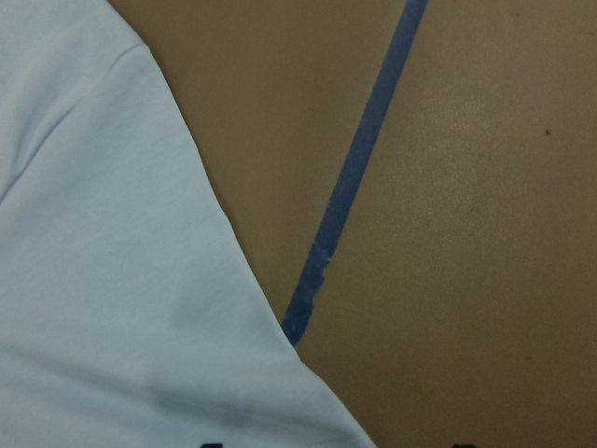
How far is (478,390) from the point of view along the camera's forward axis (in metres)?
0.16

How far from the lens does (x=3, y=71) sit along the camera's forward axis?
0.717 feet

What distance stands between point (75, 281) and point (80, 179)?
0.151 feet

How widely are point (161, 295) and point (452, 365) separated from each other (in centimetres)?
12.2

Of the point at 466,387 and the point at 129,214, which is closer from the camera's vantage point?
the point at 466,387

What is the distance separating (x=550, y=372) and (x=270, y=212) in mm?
128

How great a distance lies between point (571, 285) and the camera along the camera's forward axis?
17.3cm

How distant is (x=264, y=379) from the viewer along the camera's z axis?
170 millimetres

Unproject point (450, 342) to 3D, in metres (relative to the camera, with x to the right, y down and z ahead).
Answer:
(0.059, 0.047, 0.170)

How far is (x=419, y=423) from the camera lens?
0.16 meters

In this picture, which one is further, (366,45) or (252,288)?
(366,45)

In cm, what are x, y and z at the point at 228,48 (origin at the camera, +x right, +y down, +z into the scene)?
(-3.6, -8.8, 21.7)

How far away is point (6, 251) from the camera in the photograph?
0.624 ft

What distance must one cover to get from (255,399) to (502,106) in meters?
0.17

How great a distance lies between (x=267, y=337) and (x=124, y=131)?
115 millimetres

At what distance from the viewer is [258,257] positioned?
7.30 inches

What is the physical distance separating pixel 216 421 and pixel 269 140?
0.399 feet

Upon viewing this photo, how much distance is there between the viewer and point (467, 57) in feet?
0.68

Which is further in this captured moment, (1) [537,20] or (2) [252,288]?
(1) [537,20]

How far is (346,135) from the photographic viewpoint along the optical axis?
19.9 centimetres

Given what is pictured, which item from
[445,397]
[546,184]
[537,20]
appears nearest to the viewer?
[445,397]

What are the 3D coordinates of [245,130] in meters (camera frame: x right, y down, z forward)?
(-0.025, -0.044, 0.203)

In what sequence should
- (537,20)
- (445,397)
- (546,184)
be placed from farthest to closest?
1. (537,20)
2. (546,184)
3. (445,397)
